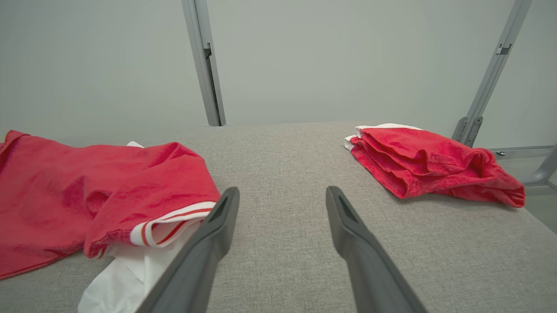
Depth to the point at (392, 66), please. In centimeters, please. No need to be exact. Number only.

73

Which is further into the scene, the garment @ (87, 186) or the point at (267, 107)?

point at (267, 107)

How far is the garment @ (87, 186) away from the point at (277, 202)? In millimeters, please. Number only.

189

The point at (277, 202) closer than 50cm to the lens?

Yes

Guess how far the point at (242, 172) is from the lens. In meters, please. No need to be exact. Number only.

0.29

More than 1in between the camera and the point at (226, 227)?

Yes

